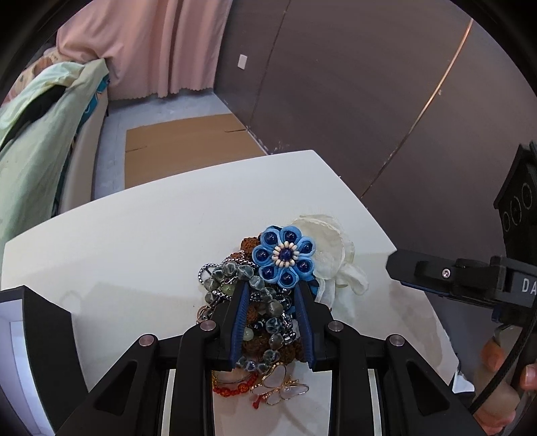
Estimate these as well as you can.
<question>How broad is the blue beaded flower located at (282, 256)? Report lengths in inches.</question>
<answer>1.4 inches</answer>
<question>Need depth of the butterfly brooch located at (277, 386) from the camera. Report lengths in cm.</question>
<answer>10.2 centimeters</answer>
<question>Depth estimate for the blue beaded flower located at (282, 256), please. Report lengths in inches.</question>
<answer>4.8 inches</answer>
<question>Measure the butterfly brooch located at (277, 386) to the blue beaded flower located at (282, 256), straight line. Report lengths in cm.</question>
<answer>8.3 centimeters</answer>
